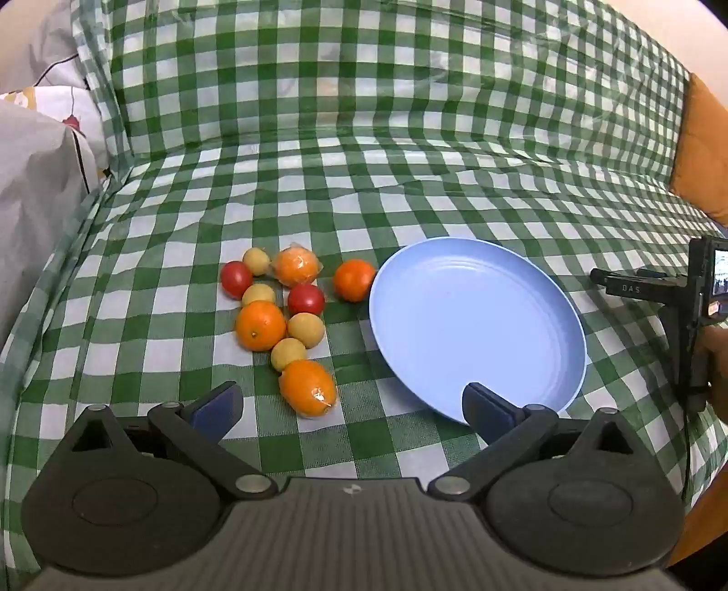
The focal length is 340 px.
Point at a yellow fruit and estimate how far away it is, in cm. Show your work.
Position in the image: (304, 327)
Endpoints: (292, 317), (322, 339)
Span in the image = √((322 - 292)² + (339 - 317)²) = 37 px
Real span ≈ 2.9 cm
Depth = focal length · real span / span in the image = 340 · 2.9 / 37 = 26.6 cm
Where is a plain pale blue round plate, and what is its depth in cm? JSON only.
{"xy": [461, 310], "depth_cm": 29.2}
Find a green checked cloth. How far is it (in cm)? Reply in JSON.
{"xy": [357, 128], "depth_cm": 50.2}
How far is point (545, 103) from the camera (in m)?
0.498
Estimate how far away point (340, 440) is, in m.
0.213
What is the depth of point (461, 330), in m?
0.278
